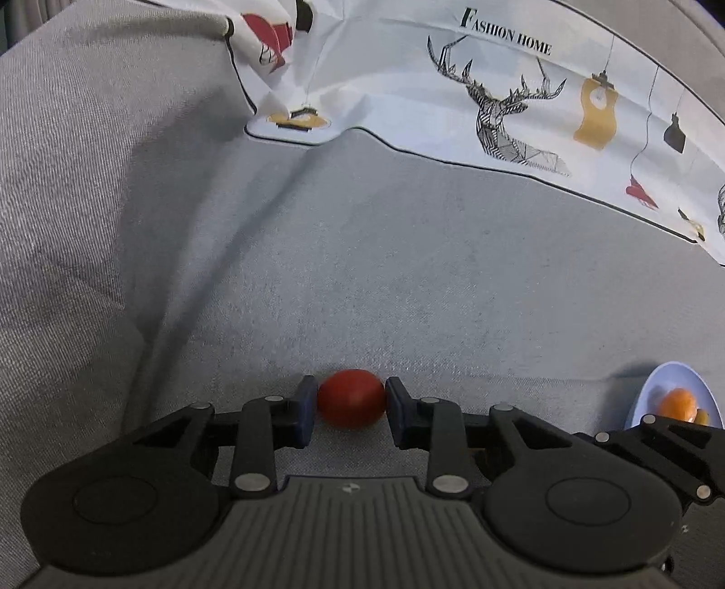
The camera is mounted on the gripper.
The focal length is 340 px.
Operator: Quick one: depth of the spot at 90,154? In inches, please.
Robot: 3.6 inches.
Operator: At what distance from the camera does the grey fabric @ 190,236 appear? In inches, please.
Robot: 8.3 inches.
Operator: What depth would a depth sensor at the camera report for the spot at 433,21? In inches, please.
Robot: 10.8 inches.
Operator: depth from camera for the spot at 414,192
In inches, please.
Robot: 10.2 inches.
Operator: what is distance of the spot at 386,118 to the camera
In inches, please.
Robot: 11.8 inches.
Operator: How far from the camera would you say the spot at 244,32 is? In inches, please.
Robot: 7.0 inches.
